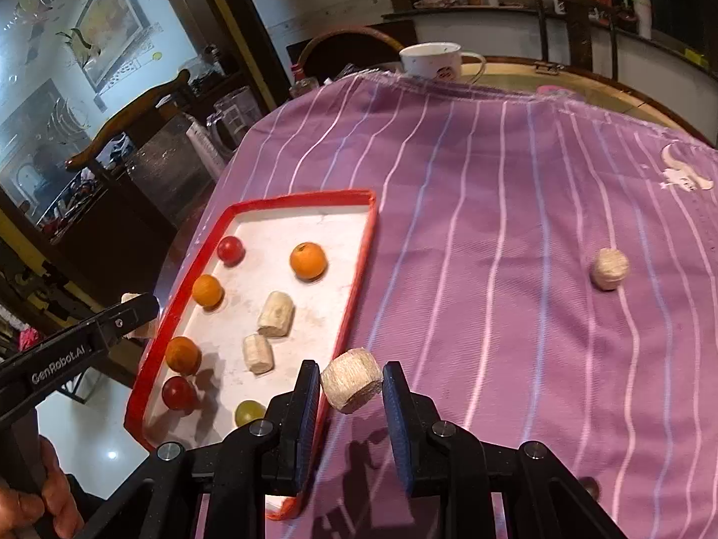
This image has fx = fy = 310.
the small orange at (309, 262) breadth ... 3.2 cm
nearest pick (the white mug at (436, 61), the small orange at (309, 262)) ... The small orange
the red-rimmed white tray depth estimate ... 32.6 cm
